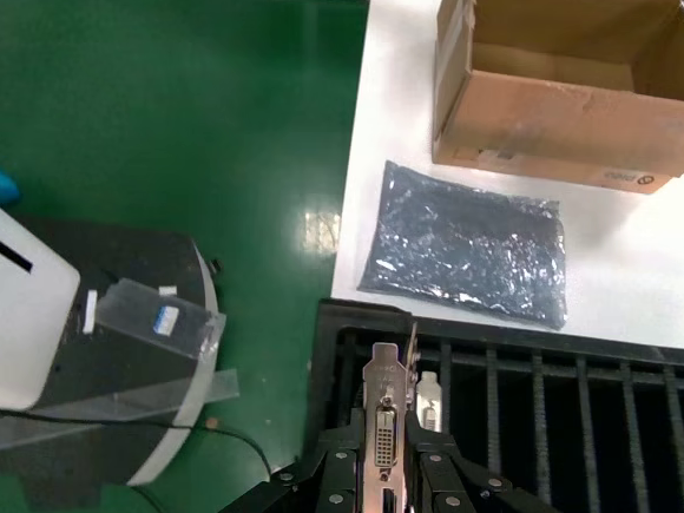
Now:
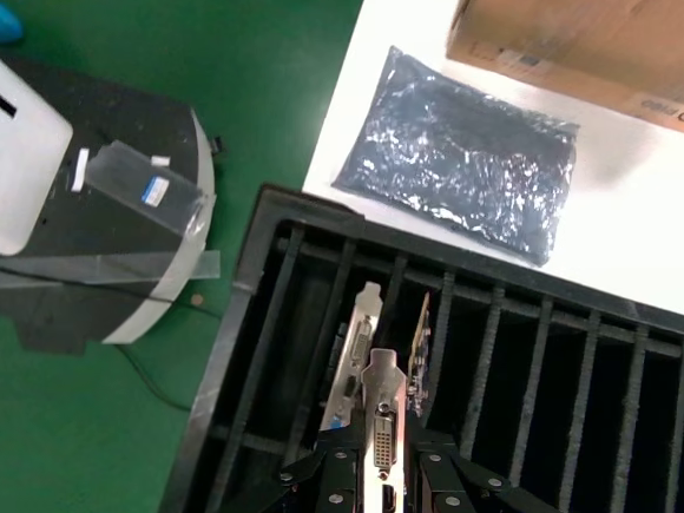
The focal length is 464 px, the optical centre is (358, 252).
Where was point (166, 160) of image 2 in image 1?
[173, 289]
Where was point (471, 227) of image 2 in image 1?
[490, 305]
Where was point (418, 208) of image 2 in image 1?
[439, 296]
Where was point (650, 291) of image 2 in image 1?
[658, 335]
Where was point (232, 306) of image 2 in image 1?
[311, 415]
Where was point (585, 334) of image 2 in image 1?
[621, 384]
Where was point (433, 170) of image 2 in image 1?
[445, 261]
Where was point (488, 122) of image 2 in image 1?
[482, 211]
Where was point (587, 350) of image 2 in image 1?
[627, 399]
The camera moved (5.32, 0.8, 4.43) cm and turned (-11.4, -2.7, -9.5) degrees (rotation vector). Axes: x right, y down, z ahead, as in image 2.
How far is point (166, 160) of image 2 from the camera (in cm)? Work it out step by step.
In image 1: (173, 289)
Lens distortion: small
Corrected for the turn = (173, 289) rotated by (11.4, 2.7, 9.5) degrees = (200, 168)
Disparity in x = 200 - 166 = 34 px
Pixels from centre = 200 - 358 = -158 px
Depth = (focal length * move right - pixels from centre * move ahead) / disparity = (464 * 5.32 - (-158) * 4.43) / 34 = (2468.48 - (-699.94)) / 34 = 3168.42 / 34 = 93.2 cm
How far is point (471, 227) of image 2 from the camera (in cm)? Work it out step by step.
In image 1: (490, 305)
Lens distortion: small
Corrected for the turn = (490, 305) rotated by (11.4, 2.7, 9.5) degrees = (510, 236)
Disparity in x = 510 - 471 = 39 px
Pixels from centre = 510 - 358 = 152 px
Depth = (focal length * move right - pixels from centre * move ahead) / disparity = (464 * 5.32 - 152 * 4.43) / 39 = (2468.48 - 673.36) / 39 = 1795.12 / 39 = 46.0 cm
